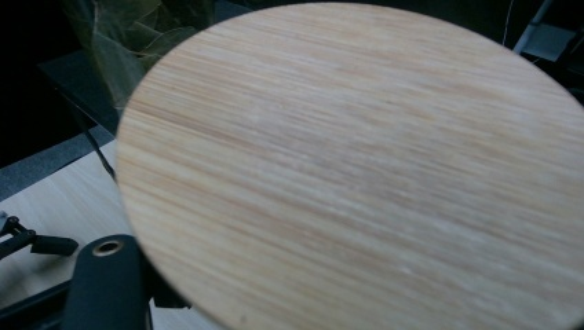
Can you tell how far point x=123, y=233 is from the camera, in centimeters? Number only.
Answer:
37.9
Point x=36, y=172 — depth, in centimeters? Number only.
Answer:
115.9
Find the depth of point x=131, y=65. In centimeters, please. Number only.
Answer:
13.6
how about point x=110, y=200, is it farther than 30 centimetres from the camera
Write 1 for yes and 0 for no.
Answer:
1
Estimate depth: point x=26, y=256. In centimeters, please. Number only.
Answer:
35.4
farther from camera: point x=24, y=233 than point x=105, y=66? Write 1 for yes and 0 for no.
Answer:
1
